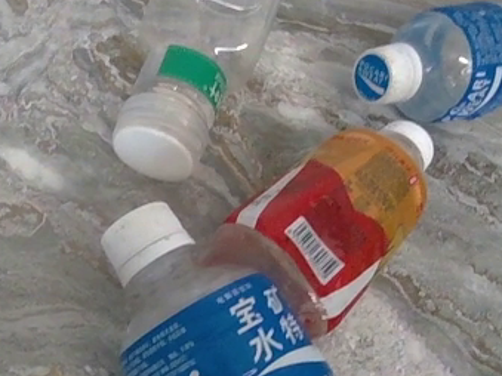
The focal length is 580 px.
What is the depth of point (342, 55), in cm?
35.8
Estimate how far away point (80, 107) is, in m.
0.279
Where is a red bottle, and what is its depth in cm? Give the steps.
Location: (338, 216)
Opposite edges: (288, 172), (392, 252)
Size in pixels = sqrt((392 - 288)^2 + (252 - 172)^2) = 131 px
True size: about 5.3 cm
Depth = focal length * true size / size in pixels = 580 * 5.3 / 131 = 23.5 cm
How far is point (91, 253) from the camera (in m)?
0.248
